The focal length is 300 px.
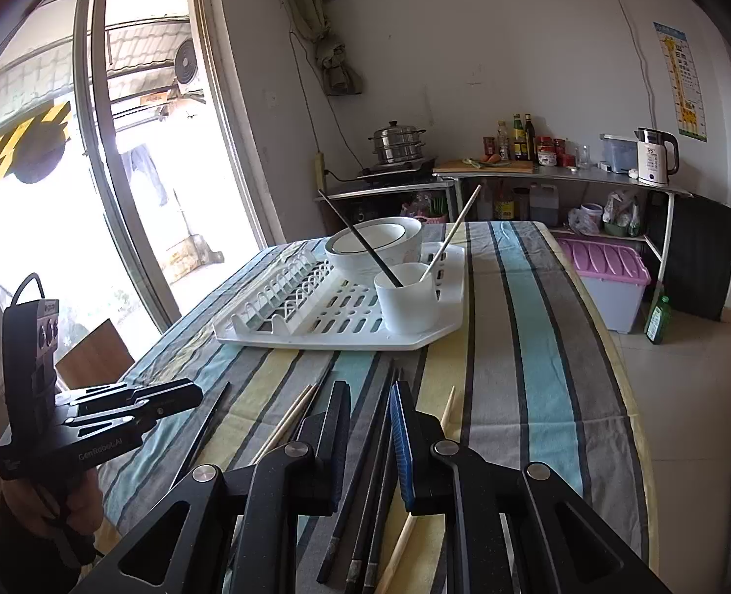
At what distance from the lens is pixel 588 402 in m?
0.207

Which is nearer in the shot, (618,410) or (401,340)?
(618,410)

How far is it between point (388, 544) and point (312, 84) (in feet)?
6.148

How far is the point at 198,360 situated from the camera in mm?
410

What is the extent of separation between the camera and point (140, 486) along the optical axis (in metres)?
0.213

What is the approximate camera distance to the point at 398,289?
12.39 inches

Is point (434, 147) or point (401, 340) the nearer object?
point (401, 340)

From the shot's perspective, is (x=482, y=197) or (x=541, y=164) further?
(x=482, y=197)

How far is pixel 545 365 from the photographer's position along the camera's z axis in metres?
0.261

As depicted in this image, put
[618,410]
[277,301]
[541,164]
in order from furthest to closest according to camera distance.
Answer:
[541,164], [277,301], [618,410]

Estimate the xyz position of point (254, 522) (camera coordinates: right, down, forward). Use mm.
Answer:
(-24, 48, 48)

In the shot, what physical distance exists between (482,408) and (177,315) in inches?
46.87

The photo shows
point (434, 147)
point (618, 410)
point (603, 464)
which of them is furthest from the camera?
point (434, 147)

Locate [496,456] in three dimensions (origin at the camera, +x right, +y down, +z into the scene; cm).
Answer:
(10.4, 12.4, 19.7)

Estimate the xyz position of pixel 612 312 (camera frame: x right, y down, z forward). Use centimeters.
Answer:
(112.8, 5.0, 103.9)

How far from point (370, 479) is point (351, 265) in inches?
11.26

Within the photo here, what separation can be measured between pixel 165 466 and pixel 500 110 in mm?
1819

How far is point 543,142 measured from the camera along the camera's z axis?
1.195m

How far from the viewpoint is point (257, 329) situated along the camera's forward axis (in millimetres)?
443

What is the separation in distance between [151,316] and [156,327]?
2.12 inches

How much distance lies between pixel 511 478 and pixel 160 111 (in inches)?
152.89

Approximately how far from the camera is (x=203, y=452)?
0.838ft

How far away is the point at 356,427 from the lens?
0.257 m
